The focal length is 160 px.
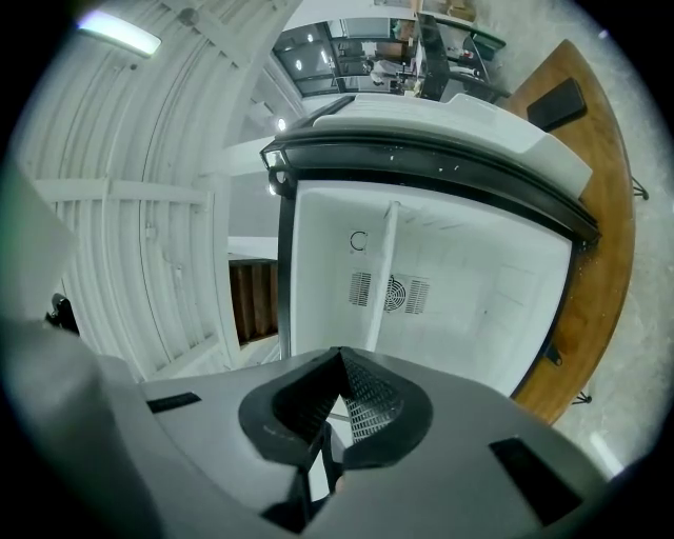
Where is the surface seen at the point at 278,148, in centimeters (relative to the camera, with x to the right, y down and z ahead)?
(-5.6, -11.0, 12.1)

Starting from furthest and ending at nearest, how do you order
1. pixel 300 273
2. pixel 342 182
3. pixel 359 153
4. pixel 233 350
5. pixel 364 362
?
pixel 233 350 > pixel 300 273 > pixel 342 182 > pixel 359 153 > pixel 364 362

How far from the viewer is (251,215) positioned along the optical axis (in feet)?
6.807

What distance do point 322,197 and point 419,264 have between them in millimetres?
280

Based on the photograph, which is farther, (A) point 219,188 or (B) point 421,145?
(A) point 219,188

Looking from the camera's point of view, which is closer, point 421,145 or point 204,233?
point 421,145

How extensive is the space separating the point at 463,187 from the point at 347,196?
0.131 m

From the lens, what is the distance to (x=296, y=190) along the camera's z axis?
17.2 centimetres

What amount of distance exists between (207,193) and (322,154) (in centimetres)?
179.1

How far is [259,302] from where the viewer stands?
214.8 cm

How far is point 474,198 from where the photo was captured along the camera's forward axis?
0.427 feet

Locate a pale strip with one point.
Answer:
(380,279)

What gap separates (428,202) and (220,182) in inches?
74.53

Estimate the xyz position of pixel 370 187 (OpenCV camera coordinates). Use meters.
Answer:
(0.032, -0.084, 0.154)

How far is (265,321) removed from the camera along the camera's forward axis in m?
2.280

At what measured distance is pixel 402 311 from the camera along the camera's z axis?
38.0 cm

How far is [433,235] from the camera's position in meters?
0.334

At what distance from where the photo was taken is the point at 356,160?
123 mm
